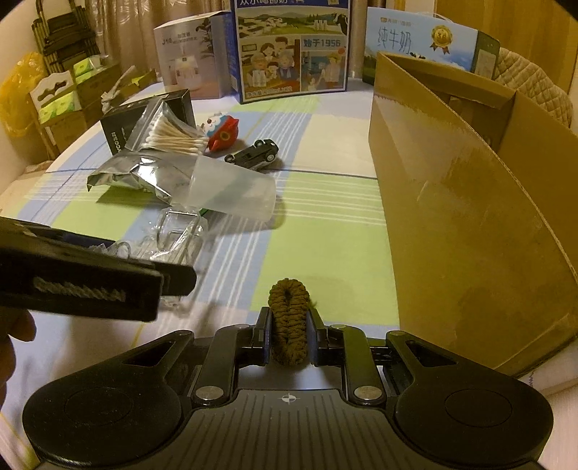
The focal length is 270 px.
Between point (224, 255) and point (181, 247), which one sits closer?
point (181, 247)

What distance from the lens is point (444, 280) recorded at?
10.6 cm

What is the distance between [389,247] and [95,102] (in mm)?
1344

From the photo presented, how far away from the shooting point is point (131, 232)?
0.769 ft

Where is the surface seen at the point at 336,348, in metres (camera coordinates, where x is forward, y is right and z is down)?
(0.091, 0.017, 0.035)

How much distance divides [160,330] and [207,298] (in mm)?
42

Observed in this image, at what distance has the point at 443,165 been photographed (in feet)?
0.351

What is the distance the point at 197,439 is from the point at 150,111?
337mm

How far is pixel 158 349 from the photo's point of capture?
0.250 feet

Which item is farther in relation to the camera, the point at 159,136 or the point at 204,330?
the point at 159,136

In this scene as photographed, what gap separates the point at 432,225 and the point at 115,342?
21.7 centimetres

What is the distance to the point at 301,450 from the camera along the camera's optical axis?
0.040m

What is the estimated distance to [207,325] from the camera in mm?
173

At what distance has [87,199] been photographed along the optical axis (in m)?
0.277

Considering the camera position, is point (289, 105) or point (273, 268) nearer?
point (273, 268)

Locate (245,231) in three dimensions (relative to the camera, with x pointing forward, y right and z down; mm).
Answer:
(231, -36, -16)

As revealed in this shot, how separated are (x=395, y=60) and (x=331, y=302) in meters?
0.282

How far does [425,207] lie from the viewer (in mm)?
134

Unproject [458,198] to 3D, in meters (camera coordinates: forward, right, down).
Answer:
(0.093, 0.069, -0.021)

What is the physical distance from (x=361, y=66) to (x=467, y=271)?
2.126 ft

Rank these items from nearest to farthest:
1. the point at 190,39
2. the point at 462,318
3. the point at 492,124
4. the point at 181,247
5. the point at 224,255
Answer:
the point at 462,318
the point at 181,247
the point at 224,255
the point at 492,124
the point at 190,39

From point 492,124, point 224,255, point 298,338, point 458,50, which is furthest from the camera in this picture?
point 458,50

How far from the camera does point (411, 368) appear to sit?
2.51 inches
